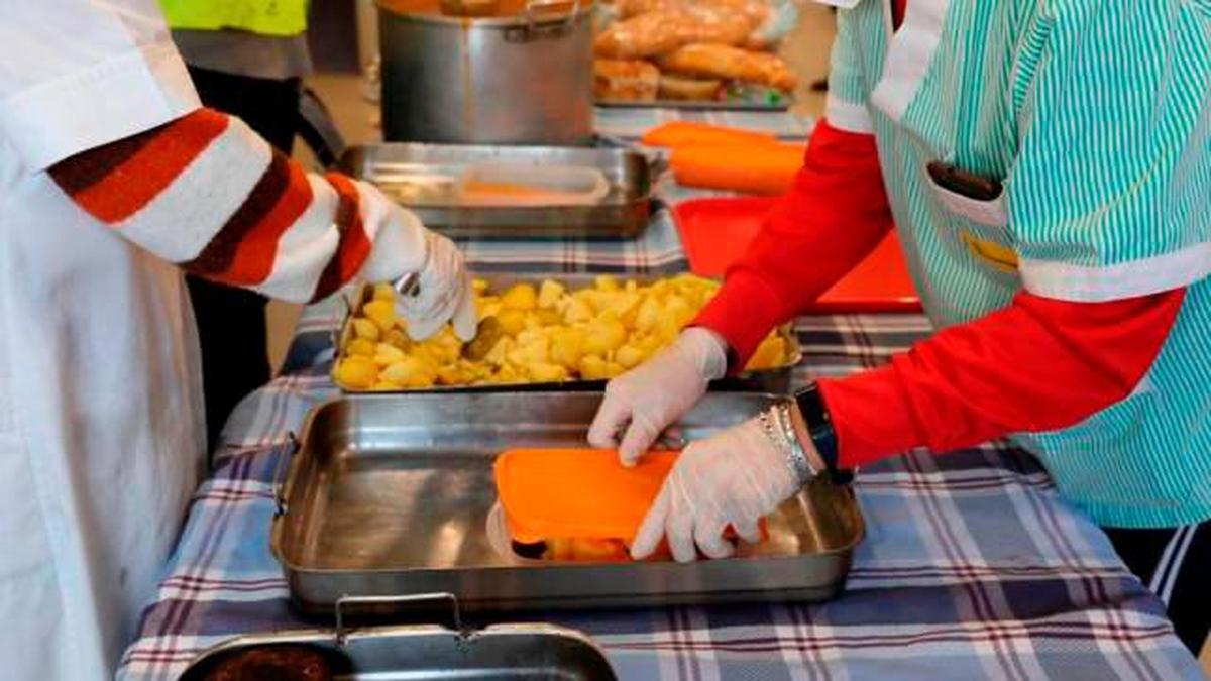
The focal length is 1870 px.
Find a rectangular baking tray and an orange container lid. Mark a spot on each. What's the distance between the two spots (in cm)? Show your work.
Rectangular baking tray: pixel (441, 504), depth ≈ 158.9 cm
Orange container lid: pixel (576, 492), depth ≈ 151.1 cm
Gap in the image plane ≈ 11.8 cm
Depth gap = 158.9 - 151.1 = 7.8 cm
Total distance = √(gap in the image plane² + depth gap²) = √(11.8² + 7.8²) = 14.1 cm
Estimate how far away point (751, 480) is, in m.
1.466
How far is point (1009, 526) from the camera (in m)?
1.568
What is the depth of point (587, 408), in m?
1.662
